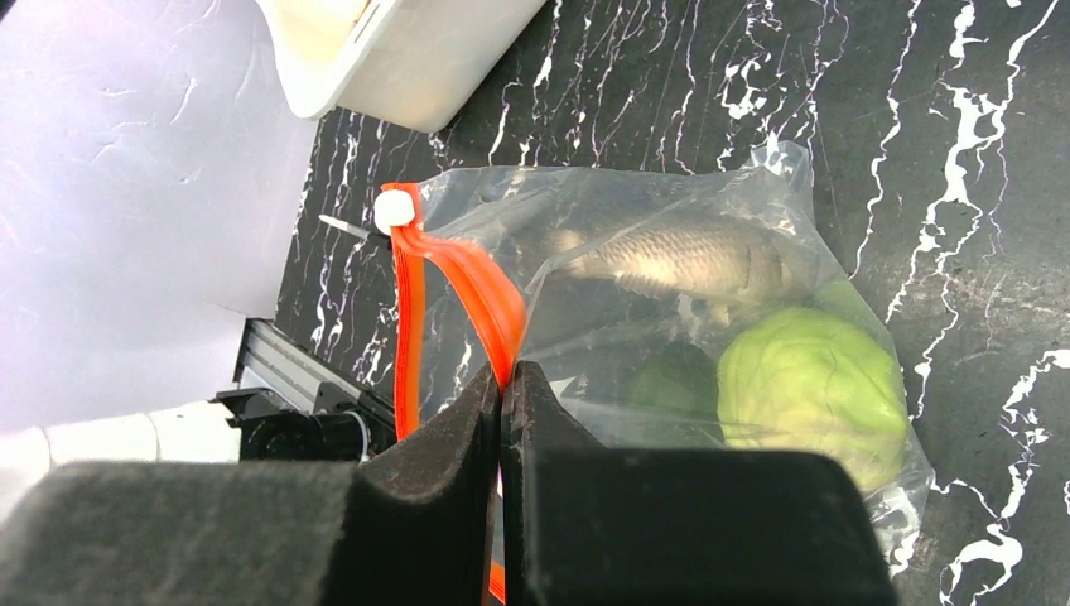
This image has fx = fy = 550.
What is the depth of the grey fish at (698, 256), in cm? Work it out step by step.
True size ≈ 13.6 cm
Edge pixels: (595, 246), (786, 266)
Size in the image = √((786 − 595)² + (266 − 246)²) = 192 px
Distance from the camera = focal length × true size ÷ size in the image = 550 × 13.6 ÷ 192 = 39.0 cm
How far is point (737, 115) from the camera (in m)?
0.37
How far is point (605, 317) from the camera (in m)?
0.40
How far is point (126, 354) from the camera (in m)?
0.68
